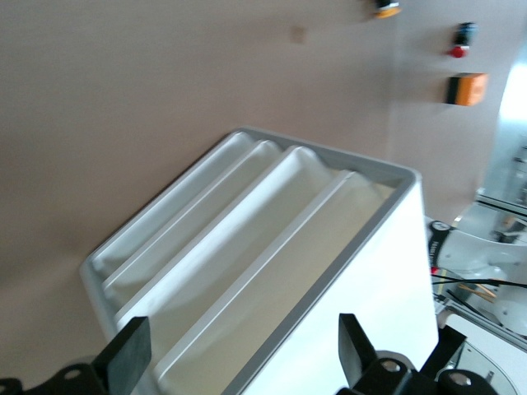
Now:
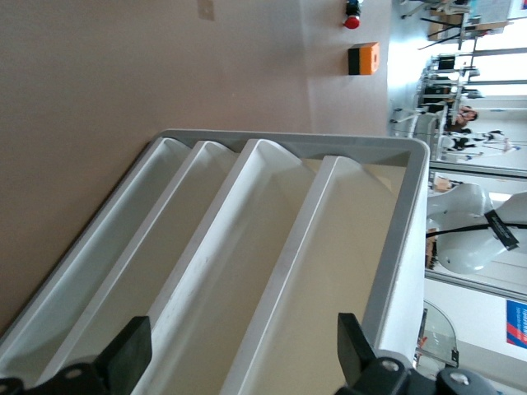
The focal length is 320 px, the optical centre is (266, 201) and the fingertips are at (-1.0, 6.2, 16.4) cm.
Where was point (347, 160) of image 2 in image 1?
[359, 175]
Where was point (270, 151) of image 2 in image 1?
[306, 158]
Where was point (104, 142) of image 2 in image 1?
[194, 128]
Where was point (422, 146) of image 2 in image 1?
[415, 175]
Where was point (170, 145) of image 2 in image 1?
[241, 138]
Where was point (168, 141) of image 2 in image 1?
[240, 135]
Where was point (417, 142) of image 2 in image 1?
[410, 172]
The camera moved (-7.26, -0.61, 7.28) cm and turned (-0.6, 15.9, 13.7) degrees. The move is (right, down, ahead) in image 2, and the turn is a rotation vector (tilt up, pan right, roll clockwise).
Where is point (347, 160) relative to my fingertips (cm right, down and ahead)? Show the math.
Match in image 1: (359, 175)
Lens distortion: small
Without the rotation = (359, 175) rotated by (0.6, -15.9, -13.7) degrees = (260, 163)
Parallax in x = 260 - 347 = -87 px
Pixels from centre = 260 - 266 = -6 px
Depth = (focal length · move right - pixels from centre · move ahead) / parallax = (320 · (-7.26) - (-6) · 7.28) / (-87) = (-2323.2 - (-43.68)) / (-87) = -2279.52 / (-87) = 26.2 cm
Right of the camera = (x - centre x) · depth / focal length = (347 - 266) · 26.2 / 320 = 6.6 cm
Down from the camera = (y - centre y) · depth / focal length = (160 - 201) · 26.2 / 320 = -3.4 cm
From the fingertips = (right, down, depth) - fingertips = (6.6, -3.4, 26.2) - (-1.0, 6.2, 16.4) = (7.6, -9.6, 9.8) cm
Between the fingers? no
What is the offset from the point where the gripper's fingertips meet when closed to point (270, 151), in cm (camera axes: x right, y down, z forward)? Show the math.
Match in image 1: (306, 158)
Lens distortion: small
Without the rotation = (306, 158) rotated by (0.6, -15.9, -13.7) degrees = (206, 157)
Parallax in x = 206 - 270 = -64 px
Pixels from centre = 206 - 266 = -60 px
Depth = (focal length · move right - pixels from centre · move ahead) / parallax = (320 · (-7.26) - (-60) · 7.28) / (-64) = (-2323.2 - (-436.8)) / (-64) = -1886.4 / (-64) = 29.5 cm
Right of the camera = (x - centre x) · depth / focal length = (270 - 266) · 29.5 / 320 = 0.4 cm
Down from the camera = (y - centre y) · depth / focal length = (151 - 201) · 29.5 / 320 = -4.6 cm
From the fingertips = (right, down, depth) - fingertips = (0.4, -4.6, 29.5) - (-1.0, 6.2, 16.4) = (1.4, -10.8, 13.1) cm
Between the fingers? no
